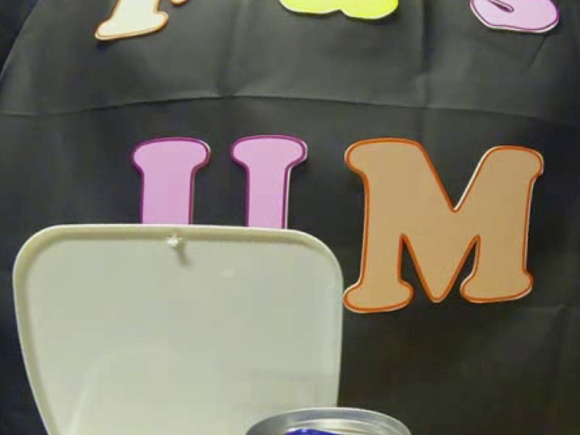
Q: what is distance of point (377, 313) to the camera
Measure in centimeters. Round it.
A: 61 centimeters
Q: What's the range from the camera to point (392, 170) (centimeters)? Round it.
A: 60 centimeters
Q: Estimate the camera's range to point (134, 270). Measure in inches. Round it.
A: 8 inches
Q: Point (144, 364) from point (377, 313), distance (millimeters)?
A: 468 millimeters
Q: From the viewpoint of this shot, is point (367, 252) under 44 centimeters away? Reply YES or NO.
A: NO
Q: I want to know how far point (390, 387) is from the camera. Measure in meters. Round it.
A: 0.61 meters
